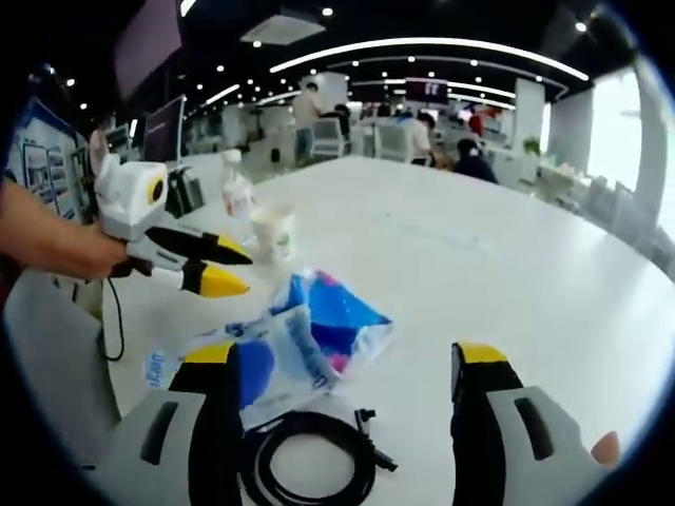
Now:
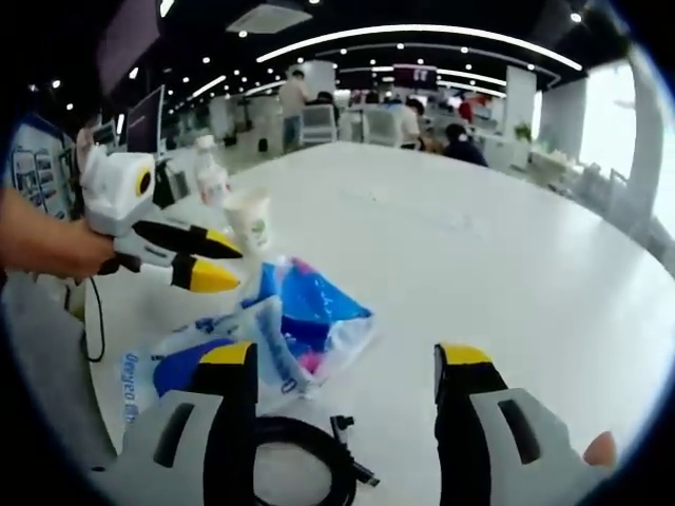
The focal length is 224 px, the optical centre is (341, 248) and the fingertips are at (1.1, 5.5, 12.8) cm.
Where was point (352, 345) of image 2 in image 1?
[373, 349]
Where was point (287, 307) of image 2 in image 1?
[315, 314]
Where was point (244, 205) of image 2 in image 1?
[270, 218]
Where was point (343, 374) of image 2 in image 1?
[365, 374]
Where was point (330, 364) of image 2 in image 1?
[355, 364]
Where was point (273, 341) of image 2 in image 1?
[304, 344]
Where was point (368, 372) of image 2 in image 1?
[387, 372]
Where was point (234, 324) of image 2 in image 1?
[265, 328]
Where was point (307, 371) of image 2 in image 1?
[336, 370]
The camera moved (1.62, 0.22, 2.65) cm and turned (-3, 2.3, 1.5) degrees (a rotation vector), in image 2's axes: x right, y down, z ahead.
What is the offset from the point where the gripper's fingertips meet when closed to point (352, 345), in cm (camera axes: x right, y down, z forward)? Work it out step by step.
Same point in image 1: (373, 349)
Lens distortion: too large to triangulate
Estimated depth ~ 18.4 cm
Right of the camera ~ 0.9 cm
Down from the camera ~ 8.5 cm
Offset = (right, down, depth) - fingertips = (0.9, 8.5, 18.4) - (1.1, 5.5, 12.8) = (-0.2, 3.0, 5.6) cm
Is that point where the fingertips would close? no
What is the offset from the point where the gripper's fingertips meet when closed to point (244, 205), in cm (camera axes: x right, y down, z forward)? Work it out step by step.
Same point in image 1: (270, 218)
Lens distortion: too large to triangulate
Estimated depth ~ 29.7 cm
Right of the camera ~ -14.0 cm
Down from the camera ~ -6.3 cm
Offset = (right, down, depth) - fingertips = (-14.0, -6.3, 29.7) - (1.1, 5.5, 12.8) = (-15.1, -11.8, 16.9) cm
Is that point where the fingertips would close? no
